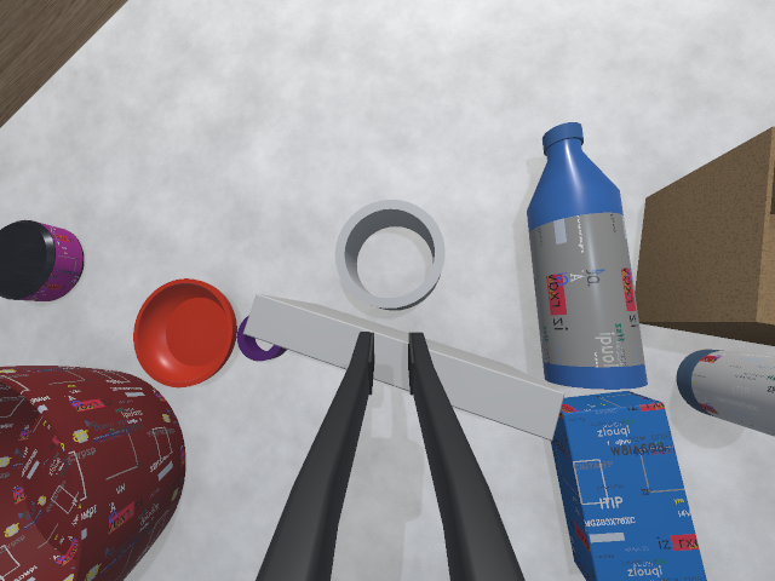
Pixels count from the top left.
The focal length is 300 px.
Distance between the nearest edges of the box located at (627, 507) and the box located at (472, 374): 3.6 cm
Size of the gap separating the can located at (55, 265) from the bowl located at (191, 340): 10.7 cm
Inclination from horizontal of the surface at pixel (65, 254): 90 deg
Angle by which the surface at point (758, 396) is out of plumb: 0 deg
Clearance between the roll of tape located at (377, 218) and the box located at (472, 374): 1.5 cm
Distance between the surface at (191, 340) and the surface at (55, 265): 16.2 cm
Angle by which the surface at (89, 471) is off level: 88 deg
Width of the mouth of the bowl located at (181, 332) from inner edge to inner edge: 9.5 cm
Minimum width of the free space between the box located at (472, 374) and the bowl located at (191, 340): 6.5 cm
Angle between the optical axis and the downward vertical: 9 deg
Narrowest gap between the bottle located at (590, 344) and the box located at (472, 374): 2.0 cm
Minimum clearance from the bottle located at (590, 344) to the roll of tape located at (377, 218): 7.4 cm
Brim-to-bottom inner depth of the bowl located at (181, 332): 2.0 cm
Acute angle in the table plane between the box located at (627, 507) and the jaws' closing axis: 82 deg
